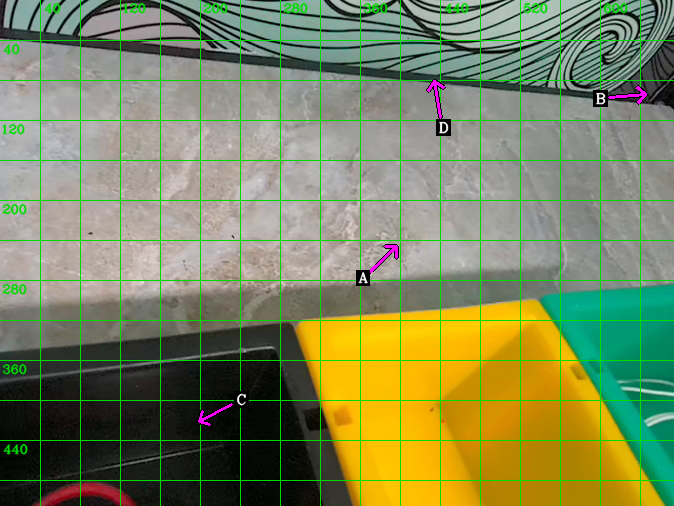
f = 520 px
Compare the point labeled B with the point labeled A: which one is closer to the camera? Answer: The point labeled A
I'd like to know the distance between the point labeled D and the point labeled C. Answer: 459 mm
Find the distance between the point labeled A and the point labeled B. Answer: 553 mm
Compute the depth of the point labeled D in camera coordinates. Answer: 567 mm
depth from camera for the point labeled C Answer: 192 mm
